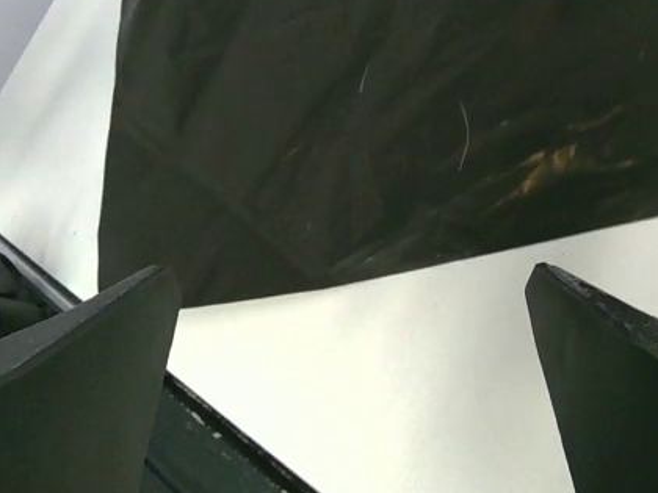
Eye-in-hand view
**Question:** Which has the larger distance to the camera, point (210, 365) or point (47, 324)? Format: JSON
**Answer:** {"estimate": "point (210, 365)"}

**Question:** I'd like to know which is nearer the camera: point (353, 215) or point (104, 343). Format: JSON
**Answer:** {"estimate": "point (104, 343)"}

**Question:** Give an estimate of the distance between point (122, 481) and point (47, 324). Answer in millimetres. Format: JSON
**Answer:** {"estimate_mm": 35}

**Question:** What's the camera's distance to point (356, 392) in millimetres? Format: JSON
**Answer:** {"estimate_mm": 473}

**Question:** Need depth of point (198, 118) from the camera. Answer in millimetres. Format: JSON
**Answer:** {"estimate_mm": 599}

**Question:** Could you estimate how far point (122, 481) is from the camera in millimetres? Format: JSON
**Answer:** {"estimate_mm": 119}

**Question:** What's the straight distance from point (198, 118) over to point (104, 343) in millimetres? Format: JSON
**Answer:** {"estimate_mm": 518}

